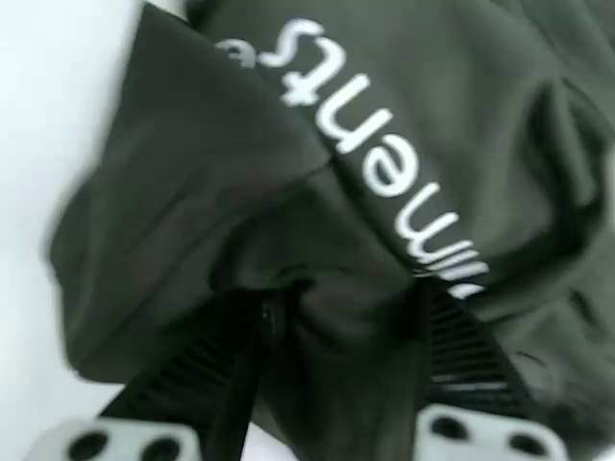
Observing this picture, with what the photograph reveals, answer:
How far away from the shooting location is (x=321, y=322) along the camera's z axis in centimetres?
11.3

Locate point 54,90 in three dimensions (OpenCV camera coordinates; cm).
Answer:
(-9.5, -5.2, 16.3)

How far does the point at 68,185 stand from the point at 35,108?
33 millimetres

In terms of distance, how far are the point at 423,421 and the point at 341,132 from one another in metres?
0.061

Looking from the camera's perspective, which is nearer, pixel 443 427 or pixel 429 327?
pixel 443 427

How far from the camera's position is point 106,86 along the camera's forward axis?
0.157 meters

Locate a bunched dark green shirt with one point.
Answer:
(384, 144)

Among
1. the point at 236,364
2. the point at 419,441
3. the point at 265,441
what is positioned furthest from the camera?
the point at 265,441

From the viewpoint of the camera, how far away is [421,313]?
0.356 ft

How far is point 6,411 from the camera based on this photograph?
0.184 meters

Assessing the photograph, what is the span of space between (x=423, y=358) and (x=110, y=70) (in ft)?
0.467

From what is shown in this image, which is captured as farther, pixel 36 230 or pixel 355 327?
pixel 36 230

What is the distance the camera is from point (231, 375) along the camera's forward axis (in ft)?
0.303

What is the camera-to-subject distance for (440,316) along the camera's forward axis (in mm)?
106

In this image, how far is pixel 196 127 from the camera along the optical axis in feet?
0.309

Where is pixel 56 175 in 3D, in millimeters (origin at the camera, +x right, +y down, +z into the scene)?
(-96, -21, 166)

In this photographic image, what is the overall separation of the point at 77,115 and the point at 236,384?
0.124 metres

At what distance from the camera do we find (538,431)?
74mm
